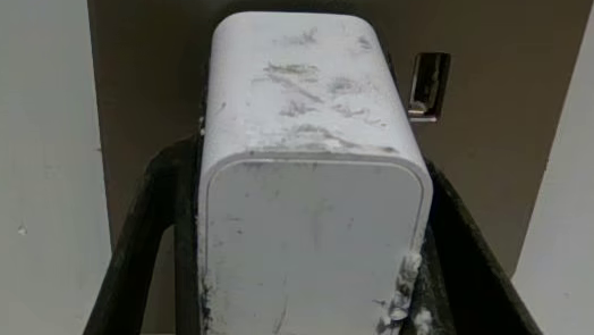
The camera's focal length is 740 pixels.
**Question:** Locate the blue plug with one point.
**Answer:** I can't answer that: there isn't a blue plug in the photo.

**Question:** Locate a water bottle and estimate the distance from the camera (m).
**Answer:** There isn't a water bottle in this view.

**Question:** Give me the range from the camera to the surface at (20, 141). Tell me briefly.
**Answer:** It's about 0.147 m away.

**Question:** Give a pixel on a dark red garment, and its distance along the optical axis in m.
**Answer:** This photo doesn't show any dark red garment.

